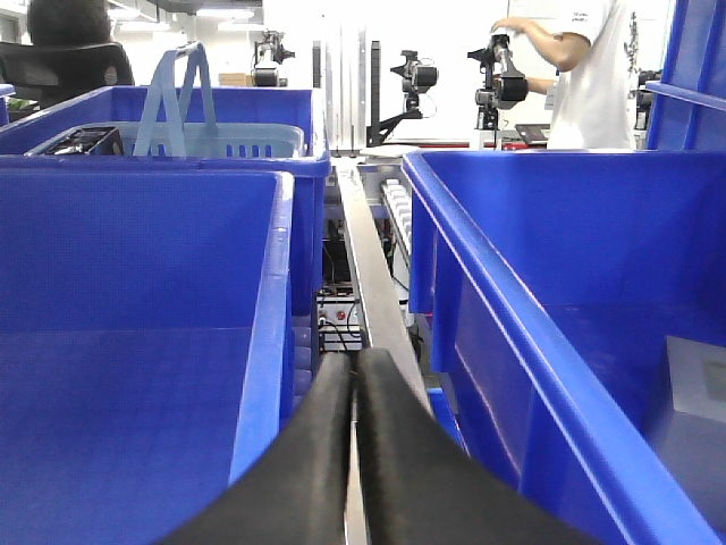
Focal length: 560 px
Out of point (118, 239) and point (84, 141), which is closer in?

point (118, 239)

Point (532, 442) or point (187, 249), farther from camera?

point (187, 249)

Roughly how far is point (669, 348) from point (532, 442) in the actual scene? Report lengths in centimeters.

18.7 cm

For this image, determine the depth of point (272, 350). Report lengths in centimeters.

25.3 cm

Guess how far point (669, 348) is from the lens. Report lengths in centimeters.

40.1 cm

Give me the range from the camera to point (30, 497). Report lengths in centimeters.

35.8 cm

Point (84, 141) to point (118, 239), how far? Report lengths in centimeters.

16.1 cm

